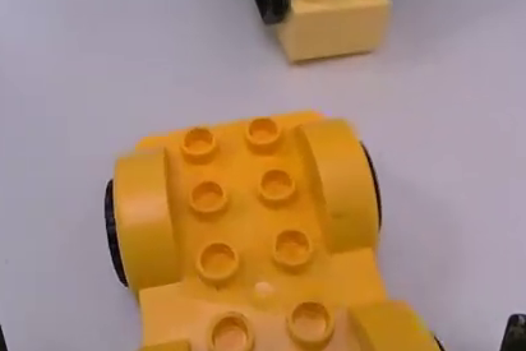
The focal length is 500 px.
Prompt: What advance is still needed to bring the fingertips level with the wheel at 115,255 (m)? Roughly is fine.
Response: 0.02

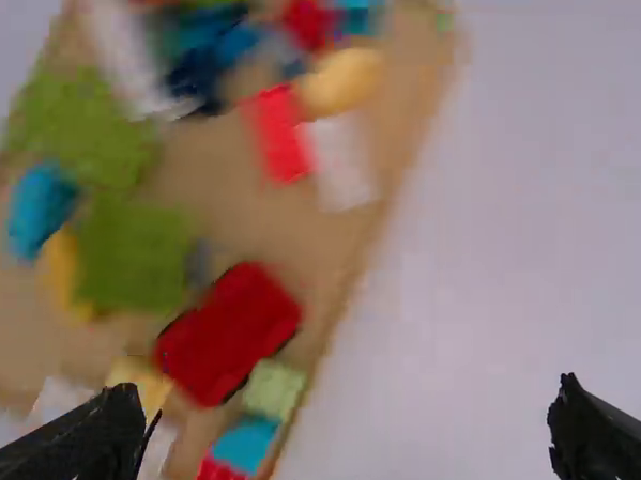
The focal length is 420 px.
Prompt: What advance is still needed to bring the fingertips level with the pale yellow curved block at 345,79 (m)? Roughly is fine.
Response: 0.22

